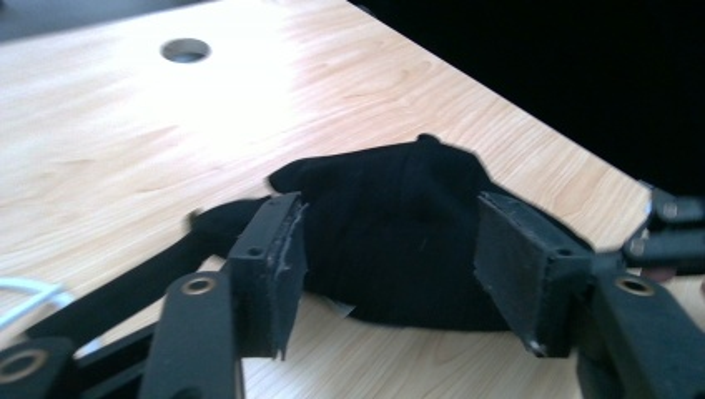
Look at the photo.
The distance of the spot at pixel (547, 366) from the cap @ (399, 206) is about fourteen centimetres.
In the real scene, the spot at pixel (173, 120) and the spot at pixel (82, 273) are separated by fifteen centimetres, point to point.
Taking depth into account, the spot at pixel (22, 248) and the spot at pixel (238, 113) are eighteen centimetres apart.
